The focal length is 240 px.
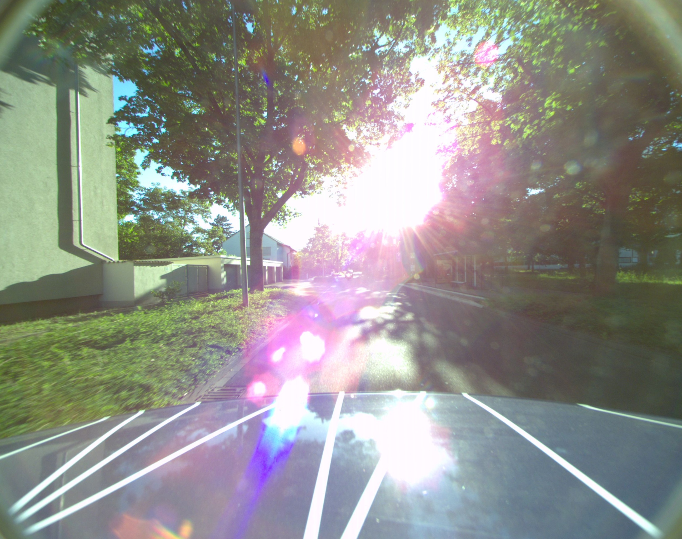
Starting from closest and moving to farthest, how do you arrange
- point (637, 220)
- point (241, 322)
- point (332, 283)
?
point (241, 322) → point (637, 220) → point (332, 283)

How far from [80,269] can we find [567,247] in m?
24.6

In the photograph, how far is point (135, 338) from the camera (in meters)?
3.86

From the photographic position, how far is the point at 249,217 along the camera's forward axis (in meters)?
9.97

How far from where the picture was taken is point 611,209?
240 inches

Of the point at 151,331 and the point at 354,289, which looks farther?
the point at 354,289

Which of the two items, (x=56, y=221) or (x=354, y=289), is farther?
(x=354, y=289)

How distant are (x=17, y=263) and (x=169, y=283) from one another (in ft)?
16.2

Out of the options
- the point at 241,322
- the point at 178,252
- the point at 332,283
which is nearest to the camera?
the point at 241,322

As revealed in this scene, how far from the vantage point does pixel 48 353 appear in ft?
9.91

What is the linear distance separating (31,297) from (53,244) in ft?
6.17

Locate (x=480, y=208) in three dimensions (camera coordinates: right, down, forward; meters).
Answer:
(11.13, -5.11, 19.36)

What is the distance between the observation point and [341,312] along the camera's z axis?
31.0ft

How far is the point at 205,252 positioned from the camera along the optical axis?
2543 cm

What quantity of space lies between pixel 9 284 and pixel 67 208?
317 cm

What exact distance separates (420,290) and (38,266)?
1893cm

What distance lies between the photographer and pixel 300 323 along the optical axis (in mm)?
7695

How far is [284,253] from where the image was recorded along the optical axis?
148ft

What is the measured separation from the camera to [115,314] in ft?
29.6

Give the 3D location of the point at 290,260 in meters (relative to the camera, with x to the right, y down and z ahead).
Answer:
(-9.74, -2.22, 45.40)

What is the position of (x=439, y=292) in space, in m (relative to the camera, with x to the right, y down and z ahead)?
(6.64, 1.39, 16.33)

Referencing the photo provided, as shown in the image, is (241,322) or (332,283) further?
(332,283)

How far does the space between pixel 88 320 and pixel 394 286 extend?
23013 millimetres
